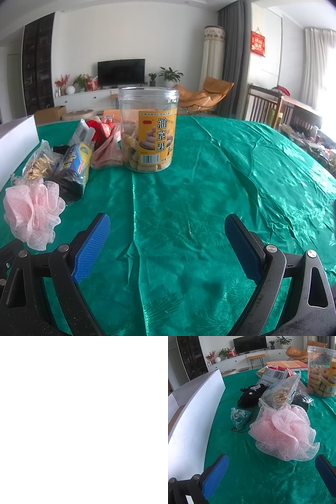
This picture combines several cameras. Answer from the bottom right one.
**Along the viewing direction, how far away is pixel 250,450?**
about 0.216 m

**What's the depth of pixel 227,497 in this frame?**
about 0.149 m

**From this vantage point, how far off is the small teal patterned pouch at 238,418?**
about 0.252 m

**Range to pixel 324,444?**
about 0.175 m

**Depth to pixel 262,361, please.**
about 2.361 m

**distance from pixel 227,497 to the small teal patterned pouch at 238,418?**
about 0.181 m

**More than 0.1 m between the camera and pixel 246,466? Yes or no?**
yes

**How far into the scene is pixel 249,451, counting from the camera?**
about 0.214 m

